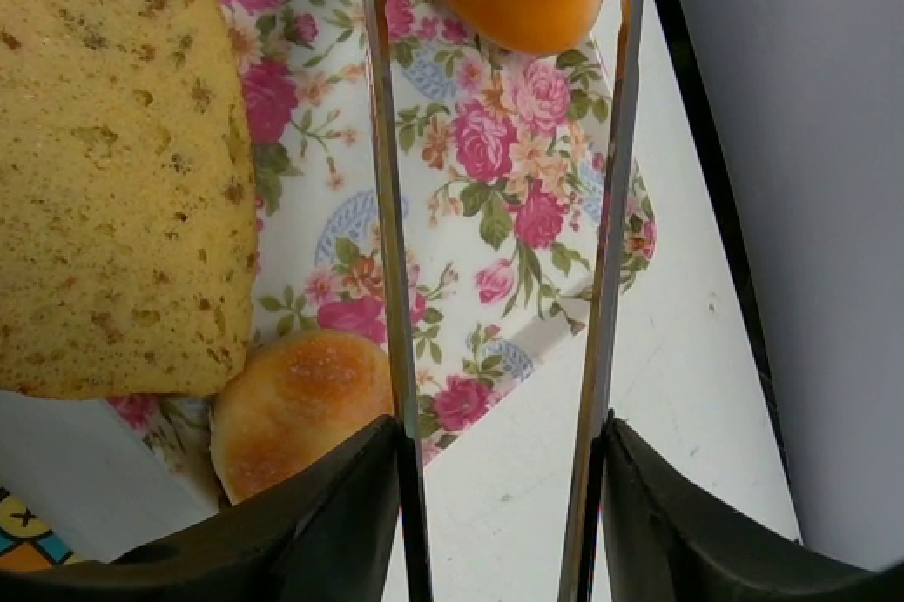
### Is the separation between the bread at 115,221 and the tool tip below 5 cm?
nope

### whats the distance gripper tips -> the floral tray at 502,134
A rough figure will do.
15 cm

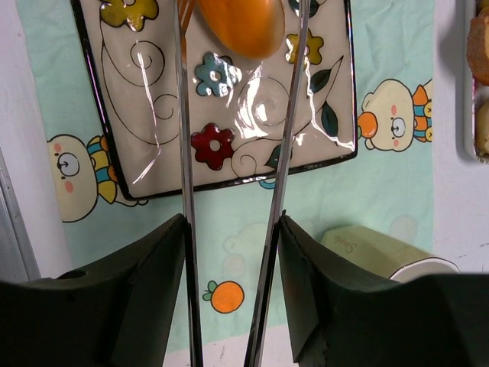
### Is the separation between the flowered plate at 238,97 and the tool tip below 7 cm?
nope

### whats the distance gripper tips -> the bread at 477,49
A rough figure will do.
28 cm

